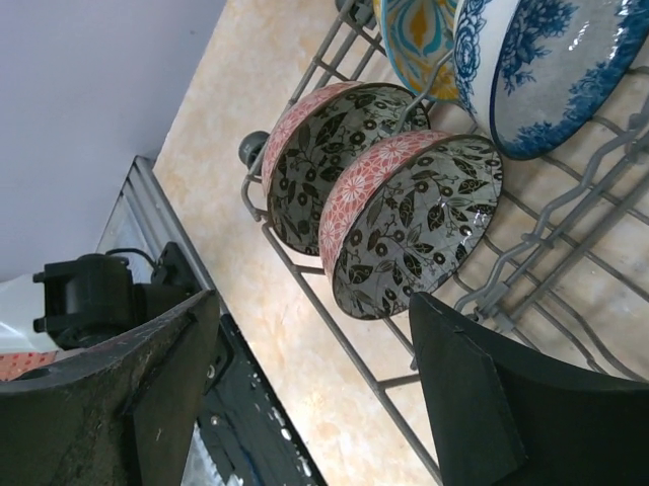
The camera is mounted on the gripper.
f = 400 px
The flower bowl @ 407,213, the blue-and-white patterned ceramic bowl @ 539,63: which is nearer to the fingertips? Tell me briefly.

Should be the flower bowl.

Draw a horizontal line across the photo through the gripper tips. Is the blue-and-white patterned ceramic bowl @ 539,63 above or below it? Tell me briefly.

In the photo, the blue-and-white patterned ceramic bowl @ 539,63 is above the gripper tips.

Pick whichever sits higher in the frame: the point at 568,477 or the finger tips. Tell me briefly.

In the frame, the finger tips appear higher than the point at 568,477.

